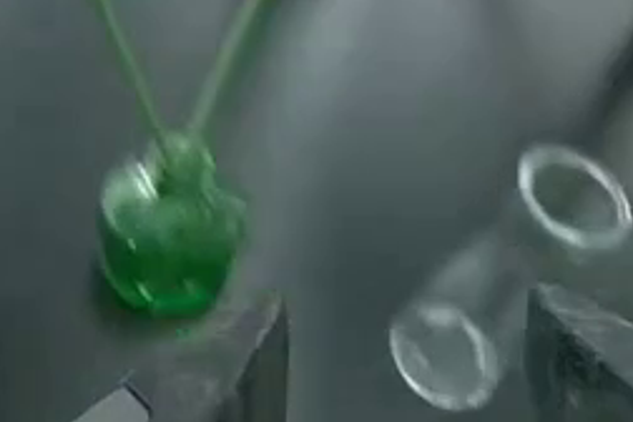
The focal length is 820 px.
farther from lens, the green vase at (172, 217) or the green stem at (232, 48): green stem
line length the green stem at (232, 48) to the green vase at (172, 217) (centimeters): 18
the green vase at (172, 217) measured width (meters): 0.07
